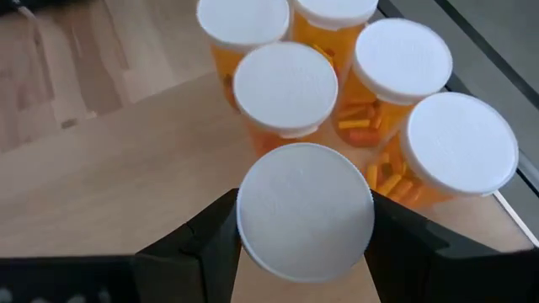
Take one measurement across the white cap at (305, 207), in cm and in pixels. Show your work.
True size ~ 4.5 cm
Edges: (305, 143), (305, 282)
Apparent size = 282 - 143 = 139 px
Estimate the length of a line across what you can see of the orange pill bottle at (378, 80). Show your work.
True size ~ 7.4 cm
Edges: (333, 120), (433, 32)
Apparent size = sqrt((433 - 333)**2 + (120 - 32)**2) = 133 px
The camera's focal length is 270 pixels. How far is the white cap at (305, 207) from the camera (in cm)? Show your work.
Distance from the camera = focal length * true size / apparent size = 270 * 4.5 / 139 = 8.7 cm
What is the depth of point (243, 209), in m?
0.090
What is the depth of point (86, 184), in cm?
16.6
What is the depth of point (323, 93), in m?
0.118
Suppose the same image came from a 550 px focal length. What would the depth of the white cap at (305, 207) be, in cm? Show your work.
Distance from the camera = focal length * true size / apparent size = 550 * 4.5 / 139 = 17.8 cm
